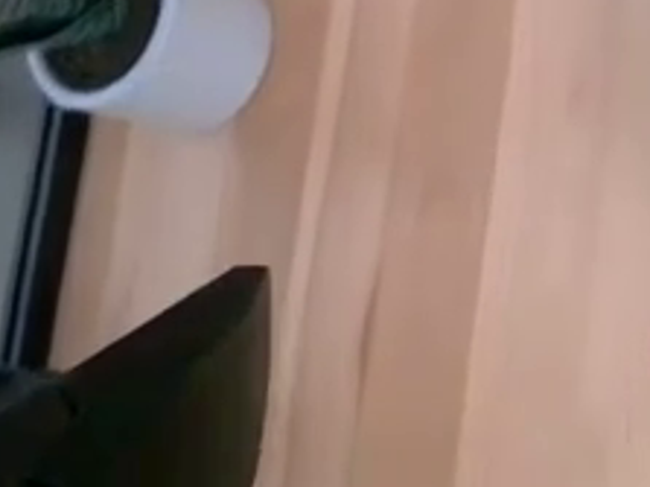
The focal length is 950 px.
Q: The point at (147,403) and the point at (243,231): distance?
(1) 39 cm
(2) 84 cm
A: 1
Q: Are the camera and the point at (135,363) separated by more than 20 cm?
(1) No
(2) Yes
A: 1
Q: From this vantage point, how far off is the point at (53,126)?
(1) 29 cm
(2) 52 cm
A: 2
